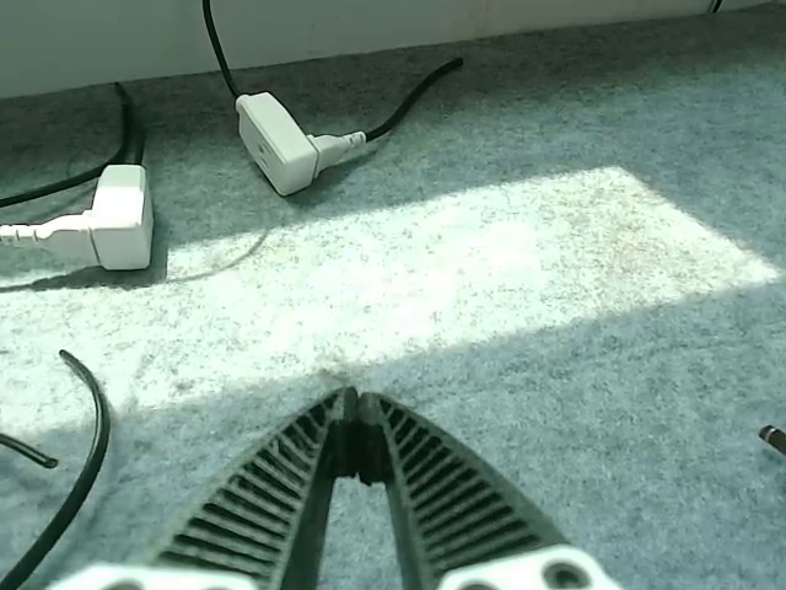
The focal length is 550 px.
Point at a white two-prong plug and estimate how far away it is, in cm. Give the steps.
Position in the image: (290, 156)
Endpoints: (267, 92), (325, 169)
Apparent size = √((325 - 267)² + (169 - 92)²) = 96 px
True size ≈ 5.0 cm
Depth = focal length × true size / apparent size = 550 × 5.0 / 96 = 28.6 cm
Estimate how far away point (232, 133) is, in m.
0.345
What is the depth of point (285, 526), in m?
0.089
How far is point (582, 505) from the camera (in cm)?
19.0
